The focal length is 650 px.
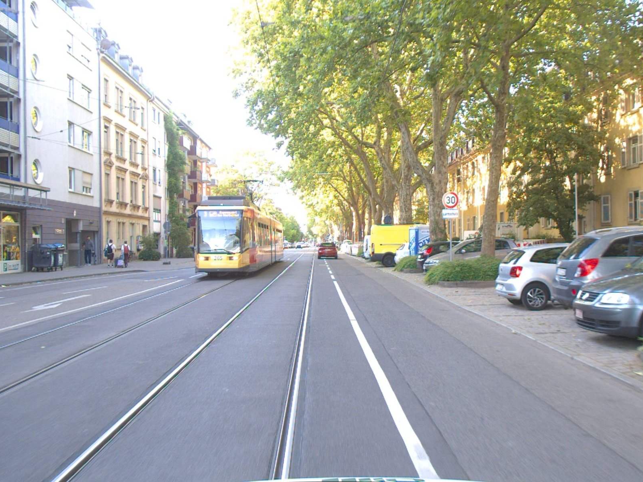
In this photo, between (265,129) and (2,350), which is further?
(265,129)

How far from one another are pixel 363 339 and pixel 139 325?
4.74m

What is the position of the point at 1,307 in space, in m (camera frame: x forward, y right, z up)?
(17.22, -8.35, -1.65)

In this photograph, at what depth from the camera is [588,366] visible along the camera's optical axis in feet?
28.0

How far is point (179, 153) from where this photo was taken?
225ft

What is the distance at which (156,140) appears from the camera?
63.0m

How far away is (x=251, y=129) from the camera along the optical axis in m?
53.2

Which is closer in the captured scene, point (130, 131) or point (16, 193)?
point (16, 193)

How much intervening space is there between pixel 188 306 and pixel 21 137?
23220 mm

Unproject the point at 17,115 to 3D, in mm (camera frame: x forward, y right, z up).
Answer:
(33976, -15717, 6175)

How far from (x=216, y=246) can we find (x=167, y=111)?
4313 centimetres

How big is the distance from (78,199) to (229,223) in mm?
18779

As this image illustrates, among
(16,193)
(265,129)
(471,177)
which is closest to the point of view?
(16,193)

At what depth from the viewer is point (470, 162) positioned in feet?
236

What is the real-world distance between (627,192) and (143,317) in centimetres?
3136

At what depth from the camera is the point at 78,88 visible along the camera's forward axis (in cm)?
4258

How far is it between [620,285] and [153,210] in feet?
183

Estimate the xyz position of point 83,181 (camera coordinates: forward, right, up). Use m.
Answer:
(43.18, -15.68, 3.76)

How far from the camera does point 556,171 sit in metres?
38.7

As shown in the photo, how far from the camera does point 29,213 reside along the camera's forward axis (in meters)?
35.0

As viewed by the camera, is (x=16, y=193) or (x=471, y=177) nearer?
(x=16, y=193)

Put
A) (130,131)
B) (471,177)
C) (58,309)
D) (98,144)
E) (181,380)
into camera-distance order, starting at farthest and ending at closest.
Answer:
(471,177), (130,131), (98,144), (58,309), (181,380)

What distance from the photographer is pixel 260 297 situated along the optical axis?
59.5 ft
